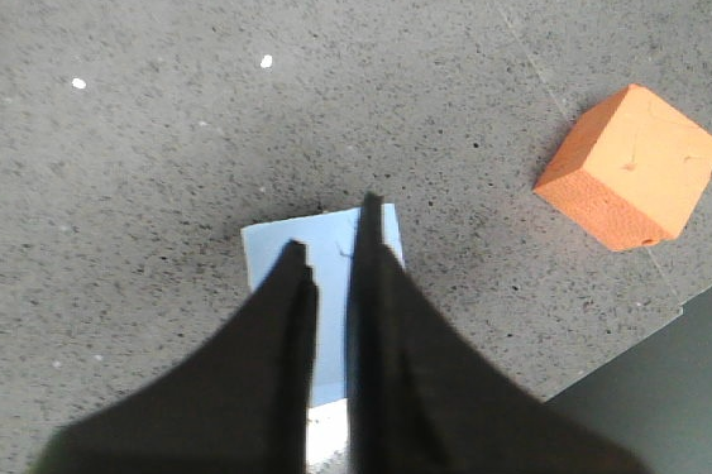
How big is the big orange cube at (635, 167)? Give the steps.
Real size ≈ 8.2 cm
Edges: (589, 232), (677, 110)
Size in the image = √((677 - 589)² + (232 - 110)²) = 150 px
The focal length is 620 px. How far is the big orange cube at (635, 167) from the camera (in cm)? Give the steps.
Depth = focal length · real size / size in the image = 620 · 8.2 / 150 = 33.9 cm
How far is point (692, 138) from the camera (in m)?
0.330
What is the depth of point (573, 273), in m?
0.362
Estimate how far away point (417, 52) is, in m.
0.389
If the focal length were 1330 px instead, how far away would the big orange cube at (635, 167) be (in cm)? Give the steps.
Depth = focal length · real size / size in the image = 1330 · 8.2 / 150 = 72.7 cm
